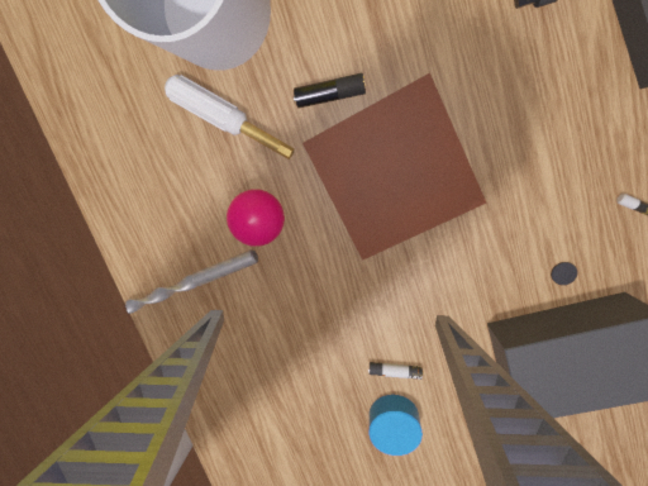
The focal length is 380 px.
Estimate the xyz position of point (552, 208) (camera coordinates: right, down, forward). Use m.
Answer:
(0.169, -0.026, 0.282)

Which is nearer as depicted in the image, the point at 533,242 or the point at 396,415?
the point at 533,242

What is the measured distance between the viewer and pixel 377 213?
292 mm

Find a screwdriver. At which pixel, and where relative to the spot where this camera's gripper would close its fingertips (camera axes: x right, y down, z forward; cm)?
[219, 113], offset (-7.7, -12.2, 12.2)

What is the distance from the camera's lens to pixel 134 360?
1477 millimetres

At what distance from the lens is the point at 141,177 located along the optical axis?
310 millimetres

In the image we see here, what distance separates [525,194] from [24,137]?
1.586m

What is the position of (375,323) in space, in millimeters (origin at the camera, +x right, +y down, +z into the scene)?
(43, 67, 319)

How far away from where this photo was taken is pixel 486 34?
259 mm

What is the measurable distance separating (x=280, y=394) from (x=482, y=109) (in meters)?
0.288

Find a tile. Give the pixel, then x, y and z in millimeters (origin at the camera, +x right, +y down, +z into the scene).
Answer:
[395,168], at (53, -55, 283)

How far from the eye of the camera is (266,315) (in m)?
0.328

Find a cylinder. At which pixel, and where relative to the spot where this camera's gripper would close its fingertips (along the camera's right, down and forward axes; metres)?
(395, 425), offset (0.057, 0.121, 0.164)

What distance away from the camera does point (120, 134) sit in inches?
11.93

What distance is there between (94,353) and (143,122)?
59.31 inches

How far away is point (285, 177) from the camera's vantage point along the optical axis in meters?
0.297

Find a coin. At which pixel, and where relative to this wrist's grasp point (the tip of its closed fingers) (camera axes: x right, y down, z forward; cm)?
[563,274], offset (18.1, -0.6, 14.0)

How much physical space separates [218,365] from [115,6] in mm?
277

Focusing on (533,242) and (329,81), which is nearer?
(329,81)

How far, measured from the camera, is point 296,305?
1.060 feet

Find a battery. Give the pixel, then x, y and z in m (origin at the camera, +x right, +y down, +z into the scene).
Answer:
(329,90), at (0.004, -0.106, 0.265)

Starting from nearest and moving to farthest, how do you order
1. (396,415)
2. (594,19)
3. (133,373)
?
(594,19)
(396,415)
(133,373)

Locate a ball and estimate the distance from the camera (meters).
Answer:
(255, 218), 0.264 meters
